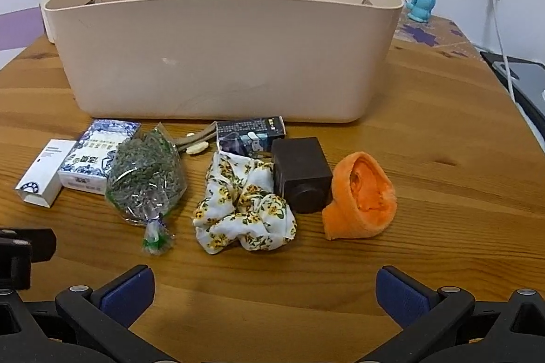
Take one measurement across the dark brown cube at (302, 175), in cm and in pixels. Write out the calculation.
True size ≈ 5.3 cm
Endpoints: (299, 138), (306, 213)
Size in pixels = √((306 − 299)² + (213 − 138)²) = 75 px
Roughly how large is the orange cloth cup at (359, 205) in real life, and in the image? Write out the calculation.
True size ≈ 5.8 cm
Endpoints: (356, 152), (361, 237)
Size in pixels = √((361 − 356)² + (237 − 152)²) = 85 px
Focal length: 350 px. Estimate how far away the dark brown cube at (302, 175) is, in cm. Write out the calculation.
Depth = focal length × true size ÷ size in pixels = 350 × 5.3 ÷ 75 = 24.7 cm
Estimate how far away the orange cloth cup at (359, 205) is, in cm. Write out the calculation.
Depth = focal length × true size ÷ size in pixels = 350 × 5.8 ÷ 85 = 23.9 cm
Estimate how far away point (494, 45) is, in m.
0.621
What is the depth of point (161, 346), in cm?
17.3
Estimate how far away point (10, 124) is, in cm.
29.4
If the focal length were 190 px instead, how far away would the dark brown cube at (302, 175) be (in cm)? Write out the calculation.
Depth = focal length × true size ÷ size in pixels = 190 × 5.3 ÷ 75 = 13.4 cm
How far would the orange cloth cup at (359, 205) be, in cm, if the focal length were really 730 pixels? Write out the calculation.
Depth = focal length × true size ÷ size in pixels = 730 × 5.8 ÷ 85 = 49.8 cm
